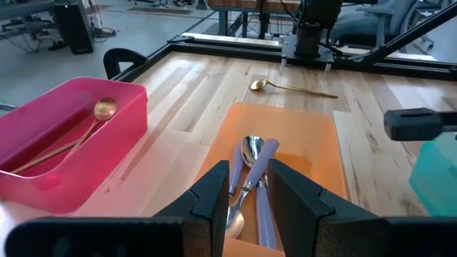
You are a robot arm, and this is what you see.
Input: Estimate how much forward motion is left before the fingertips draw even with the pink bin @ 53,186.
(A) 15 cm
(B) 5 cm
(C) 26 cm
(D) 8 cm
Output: D
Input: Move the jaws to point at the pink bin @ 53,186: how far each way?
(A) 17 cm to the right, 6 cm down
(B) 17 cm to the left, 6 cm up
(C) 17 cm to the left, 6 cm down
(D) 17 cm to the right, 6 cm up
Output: C
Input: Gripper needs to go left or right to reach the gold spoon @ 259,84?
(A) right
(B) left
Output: A
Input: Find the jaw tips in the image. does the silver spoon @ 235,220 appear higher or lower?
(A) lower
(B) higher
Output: A
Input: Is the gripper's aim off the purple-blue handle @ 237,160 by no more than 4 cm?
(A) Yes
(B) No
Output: B
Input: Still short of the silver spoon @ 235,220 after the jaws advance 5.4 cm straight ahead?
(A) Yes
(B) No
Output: A
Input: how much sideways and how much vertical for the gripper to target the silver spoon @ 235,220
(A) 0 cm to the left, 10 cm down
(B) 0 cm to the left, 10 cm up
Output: A
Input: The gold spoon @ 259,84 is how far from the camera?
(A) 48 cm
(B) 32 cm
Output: A
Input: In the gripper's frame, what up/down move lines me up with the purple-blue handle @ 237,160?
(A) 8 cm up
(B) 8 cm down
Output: B
